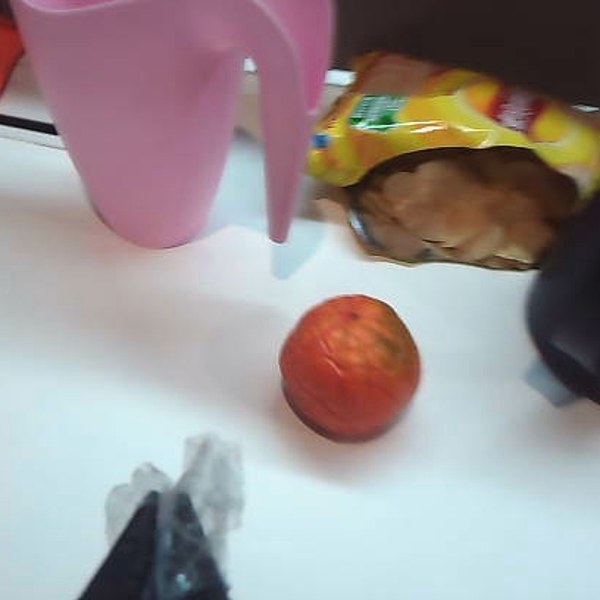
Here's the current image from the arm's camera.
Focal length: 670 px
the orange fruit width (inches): 2.7
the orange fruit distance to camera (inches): 12.9
